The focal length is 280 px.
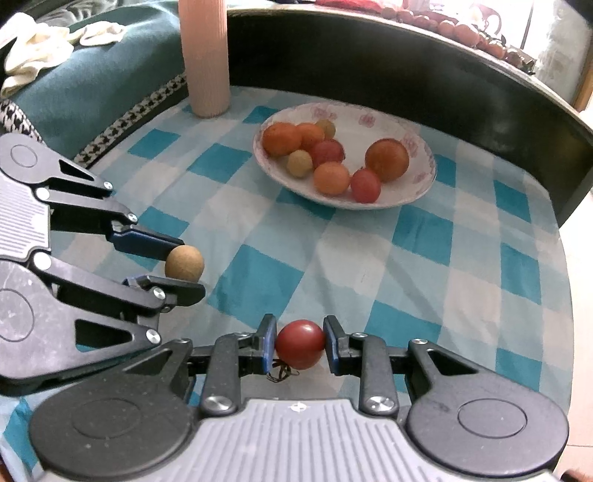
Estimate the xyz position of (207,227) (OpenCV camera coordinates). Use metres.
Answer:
(-0.077, -0.026, 0.226)

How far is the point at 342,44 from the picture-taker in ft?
0.904

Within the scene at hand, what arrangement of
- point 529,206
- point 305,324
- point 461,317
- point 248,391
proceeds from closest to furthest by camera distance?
point 305,324 → point 248,391 → point 461,317 → point 529,206

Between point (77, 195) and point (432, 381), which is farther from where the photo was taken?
point (77, 195)

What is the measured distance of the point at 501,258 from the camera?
21.1cm

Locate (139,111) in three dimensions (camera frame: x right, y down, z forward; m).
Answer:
(-0.223, -0.208, 0.304)

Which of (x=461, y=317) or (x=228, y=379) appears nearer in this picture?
(x=228, y=379)

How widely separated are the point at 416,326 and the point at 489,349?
6.6 cm

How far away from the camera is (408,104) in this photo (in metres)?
0.308

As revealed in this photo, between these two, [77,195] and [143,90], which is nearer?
[77,195]

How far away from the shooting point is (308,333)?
0.414 ft

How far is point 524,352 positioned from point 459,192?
18.2 cm

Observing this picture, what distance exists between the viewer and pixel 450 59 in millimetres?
226

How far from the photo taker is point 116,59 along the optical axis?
22.5 cm

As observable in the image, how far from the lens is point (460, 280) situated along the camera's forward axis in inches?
7.88

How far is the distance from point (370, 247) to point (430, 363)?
0.500 feet

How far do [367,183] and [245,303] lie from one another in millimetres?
136

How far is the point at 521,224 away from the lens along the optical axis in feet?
0.776

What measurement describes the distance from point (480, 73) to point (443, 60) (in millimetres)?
49

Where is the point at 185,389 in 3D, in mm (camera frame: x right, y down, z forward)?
(-35, 41, 74)

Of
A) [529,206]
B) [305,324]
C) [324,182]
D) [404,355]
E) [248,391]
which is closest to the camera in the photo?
[404,355]

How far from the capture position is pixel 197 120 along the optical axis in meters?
0.328

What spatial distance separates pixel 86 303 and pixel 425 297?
0.210m
